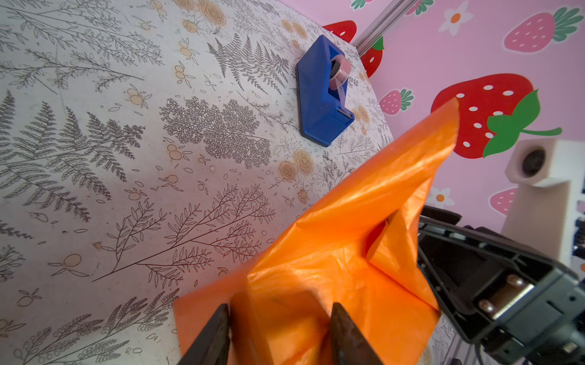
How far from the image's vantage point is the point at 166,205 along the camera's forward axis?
185 millimetres

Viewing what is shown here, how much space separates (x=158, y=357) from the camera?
5.71 inches

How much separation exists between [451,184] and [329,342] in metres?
0.625

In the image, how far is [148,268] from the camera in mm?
160

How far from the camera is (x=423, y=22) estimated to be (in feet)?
1.966

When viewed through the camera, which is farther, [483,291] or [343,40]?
[343,40]

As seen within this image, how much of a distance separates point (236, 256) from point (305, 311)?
14.0 centimetres

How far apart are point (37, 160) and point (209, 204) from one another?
0.124 m

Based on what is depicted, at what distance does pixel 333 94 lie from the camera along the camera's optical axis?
348mm

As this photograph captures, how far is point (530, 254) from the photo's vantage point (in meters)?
0.126

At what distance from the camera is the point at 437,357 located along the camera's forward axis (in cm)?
36.8

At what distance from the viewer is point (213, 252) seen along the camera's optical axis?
0.643ft

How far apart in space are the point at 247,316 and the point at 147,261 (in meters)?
0.132

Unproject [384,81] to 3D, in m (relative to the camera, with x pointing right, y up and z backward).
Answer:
(0.276, 0.284, -0.678)

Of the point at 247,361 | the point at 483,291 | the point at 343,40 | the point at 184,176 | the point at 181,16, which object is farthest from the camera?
the point at 343,40

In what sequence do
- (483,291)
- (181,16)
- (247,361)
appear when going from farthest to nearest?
(181,16) → (483,291) → (247,361)

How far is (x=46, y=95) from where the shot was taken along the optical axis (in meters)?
0.158

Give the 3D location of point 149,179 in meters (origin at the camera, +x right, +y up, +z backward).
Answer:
(-0.128, 0.002, -0.183)

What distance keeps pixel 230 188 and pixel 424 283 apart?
0.186 m

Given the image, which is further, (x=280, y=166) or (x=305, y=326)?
(x=280, y=166)

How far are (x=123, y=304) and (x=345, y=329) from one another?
161 mm

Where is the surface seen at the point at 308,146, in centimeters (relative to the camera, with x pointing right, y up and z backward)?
(2.4, 5.2, -34.7)

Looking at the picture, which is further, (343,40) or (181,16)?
(343,40)
